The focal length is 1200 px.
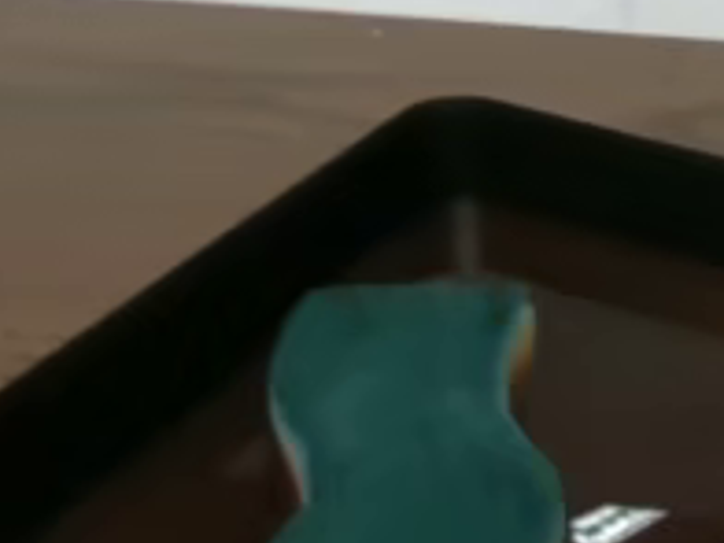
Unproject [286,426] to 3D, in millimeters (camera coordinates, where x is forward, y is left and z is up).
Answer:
(328, 18, -40)

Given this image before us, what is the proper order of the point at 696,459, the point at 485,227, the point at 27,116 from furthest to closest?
the point at 27,116 → the point at 485,227 → the point at 696,459

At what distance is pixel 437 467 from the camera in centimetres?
30.7

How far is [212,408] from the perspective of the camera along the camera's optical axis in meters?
0.378

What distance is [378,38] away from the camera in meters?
0.611

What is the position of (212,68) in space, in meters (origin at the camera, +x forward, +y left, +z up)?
(0.591, 0.066, 0.095)

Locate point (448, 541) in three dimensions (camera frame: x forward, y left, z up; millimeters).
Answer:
(287, -21, -63)

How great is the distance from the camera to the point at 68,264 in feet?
1.499

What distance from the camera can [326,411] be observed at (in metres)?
0.329

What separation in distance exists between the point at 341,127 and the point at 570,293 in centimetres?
16.0

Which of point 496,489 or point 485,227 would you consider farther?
point 485,227

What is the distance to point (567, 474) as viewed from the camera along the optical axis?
337 mm

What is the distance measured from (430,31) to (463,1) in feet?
0.076

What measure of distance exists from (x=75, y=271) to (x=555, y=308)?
169 mm

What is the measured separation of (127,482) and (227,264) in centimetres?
6.9

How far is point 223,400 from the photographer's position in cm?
38.1

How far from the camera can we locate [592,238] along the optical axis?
1.437 feet

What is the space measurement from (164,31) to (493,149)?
245mm

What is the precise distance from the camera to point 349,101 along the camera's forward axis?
552mm

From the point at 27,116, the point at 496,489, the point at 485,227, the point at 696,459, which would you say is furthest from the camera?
the point at 27,116

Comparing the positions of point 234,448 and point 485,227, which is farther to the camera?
point 485,227

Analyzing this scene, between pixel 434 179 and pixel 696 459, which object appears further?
pixel 434 179

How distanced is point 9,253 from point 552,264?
0.193 metres
